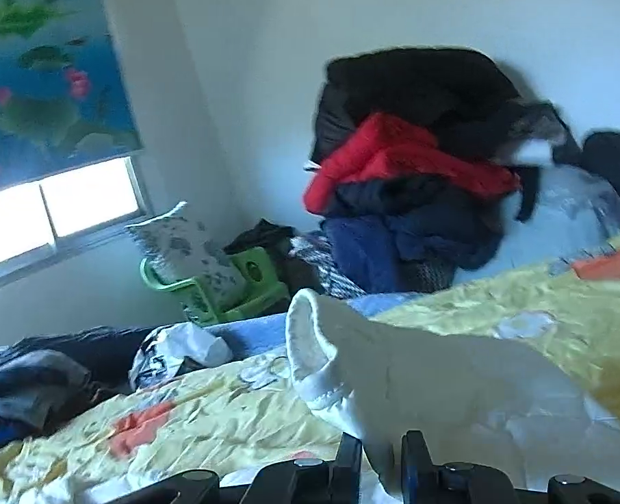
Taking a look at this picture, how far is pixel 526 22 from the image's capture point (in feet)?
5.551

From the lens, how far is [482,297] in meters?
0.549

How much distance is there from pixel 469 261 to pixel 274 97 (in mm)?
1488

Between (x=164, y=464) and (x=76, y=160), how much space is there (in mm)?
2174

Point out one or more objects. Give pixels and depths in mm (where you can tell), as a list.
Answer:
- white cloth (556, 425)
- green basket (241, 281): 2296 mm
- window (42, 220)
- white sock (384, 370)

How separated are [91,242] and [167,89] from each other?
0.977 meters

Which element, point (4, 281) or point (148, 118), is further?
point (148, 118)

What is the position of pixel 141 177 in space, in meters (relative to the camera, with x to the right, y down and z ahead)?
(-0.866, -0.398, 2.511)

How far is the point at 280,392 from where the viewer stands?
49.2 centimetres

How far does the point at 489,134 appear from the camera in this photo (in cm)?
150.7

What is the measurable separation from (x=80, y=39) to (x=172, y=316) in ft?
4.999

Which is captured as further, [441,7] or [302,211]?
[302,211]

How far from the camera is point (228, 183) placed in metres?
2.856

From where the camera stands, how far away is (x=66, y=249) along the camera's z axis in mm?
2163

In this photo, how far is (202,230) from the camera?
2349 mm

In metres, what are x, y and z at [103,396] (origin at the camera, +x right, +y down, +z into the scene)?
(-0.365, 0.237, 0.809)

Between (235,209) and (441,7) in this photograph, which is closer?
(441,7)

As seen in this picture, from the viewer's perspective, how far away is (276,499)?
0.075 metres
